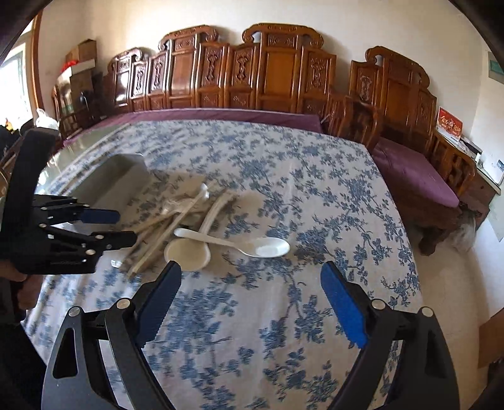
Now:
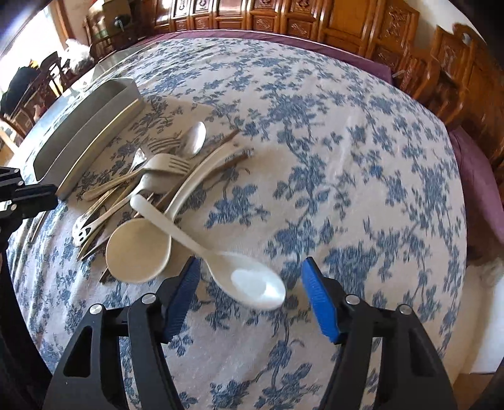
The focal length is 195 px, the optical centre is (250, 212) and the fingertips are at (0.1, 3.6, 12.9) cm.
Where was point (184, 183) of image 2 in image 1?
[206, 217]
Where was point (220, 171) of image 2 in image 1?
[224, 210]
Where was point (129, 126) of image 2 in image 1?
[143, 191]
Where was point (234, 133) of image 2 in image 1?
[224, 188]
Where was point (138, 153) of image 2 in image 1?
[165, 205]
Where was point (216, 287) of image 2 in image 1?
[244, 264]
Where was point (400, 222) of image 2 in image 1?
[336, 212]
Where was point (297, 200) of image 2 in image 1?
[271, 215]
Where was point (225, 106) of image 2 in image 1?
[212, 173]
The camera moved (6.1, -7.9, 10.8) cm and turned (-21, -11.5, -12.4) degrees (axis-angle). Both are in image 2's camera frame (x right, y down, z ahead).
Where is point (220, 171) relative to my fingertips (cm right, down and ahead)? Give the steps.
Match in image 1: (224, 210)
Lens distortion: small
With the camera's turn undone = (224, 210) rotated by (21, 11.5, 12.4) degrees = (272, 134)
Disparity in x = 272 - 220 = 52 px
Pixels from centre = 272 - 250 = 22 px
Depth = (focal length · move right - pixels from centre · move ahead) / disparity = (195 · 6.1 - 22 · 10.8) / 52 = (1189.5 - 237.6) / 52 = 951.9 / 52 = 18.3 cm
Right of the camera ≈ -2.9 cm
Down from the camera ≈ -4.0 cm
From the fingertips = (right, down, depth) - fingertips = (-2.9, -4.0, 18.3) - (0.1, 3.6, 12.9) = (-3.0, -7.6, 5.4) cm
If I closed now, would that point be between the fingertips? no
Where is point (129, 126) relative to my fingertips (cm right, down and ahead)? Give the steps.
Match in image 1: (143, 191)
Lens distortion: too large to triangulate
Depth by eye ≈ 22.8 cm
Right of the camera ≈ -18.1 cm
Down from the camera ≈ -12.8 cm
From the fingertips = (right, down, depth) - fingertips = (-18.1, -12.8, 22.8) - (0.1, 3.6, 12.9) = (-18.2, -16.4, 9.9) cm
If I closed now, would that point be between the fingertips? no
